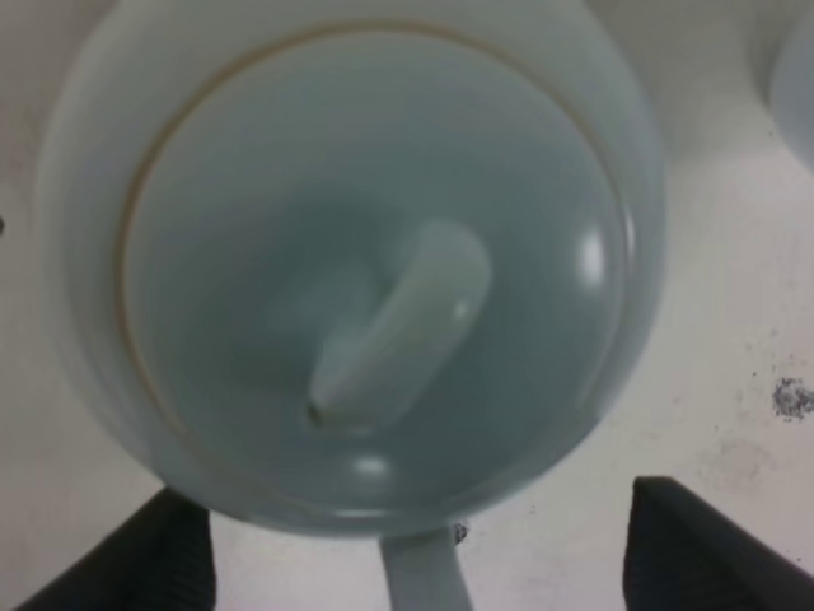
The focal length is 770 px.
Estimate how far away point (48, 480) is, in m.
0.15
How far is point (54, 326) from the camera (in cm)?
14.2
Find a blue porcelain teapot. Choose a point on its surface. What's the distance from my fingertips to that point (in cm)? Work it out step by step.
Where the fingertips would meet: pixel (435, 499), depth ≈ 12.4 cm
Blue porcelain teapot: pixel (255, 231), depth ≈ 6.7 cm
Ahead = object depth − fingertip depth = 6.7 − 12.4 = -5.7 cm
Right of the fingertips ≈ -1.7 cm
Down from the fingertips ≈ -3.7 cm
Distance = √(ahead² + right² + down²) = √((-5.7)² + (-1.7)² + (-3.7)²) = 7.0 cm
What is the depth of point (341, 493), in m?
0.08
